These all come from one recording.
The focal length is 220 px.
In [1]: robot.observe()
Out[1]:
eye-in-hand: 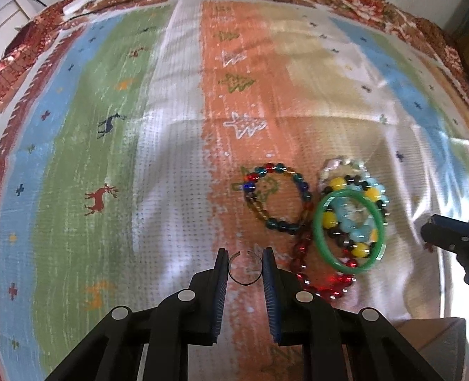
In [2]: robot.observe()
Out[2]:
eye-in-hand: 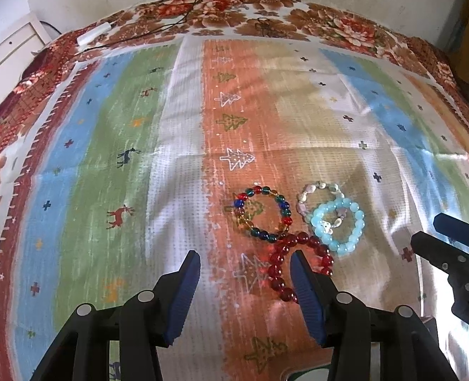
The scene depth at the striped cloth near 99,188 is twenty-four centimetres.
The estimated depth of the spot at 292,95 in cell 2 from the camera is thirty-four centimetres.
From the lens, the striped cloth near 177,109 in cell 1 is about twenty-one centimetres away.
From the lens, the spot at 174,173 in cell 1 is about eighteen centimetres away.
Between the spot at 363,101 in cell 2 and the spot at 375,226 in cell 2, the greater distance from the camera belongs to the spot at 363,101 in cell 2.
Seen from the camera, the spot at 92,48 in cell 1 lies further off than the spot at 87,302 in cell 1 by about fifteen centimetres.
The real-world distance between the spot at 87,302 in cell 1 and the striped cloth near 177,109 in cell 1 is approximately twenty centimetres.
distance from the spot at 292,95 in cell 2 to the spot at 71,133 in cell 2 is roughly thirty-nine centimetres
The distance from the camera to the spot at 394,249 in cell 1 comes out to seventeen centimetres.
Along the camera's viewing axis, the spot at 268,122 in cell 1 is twenty-two centimetres out.
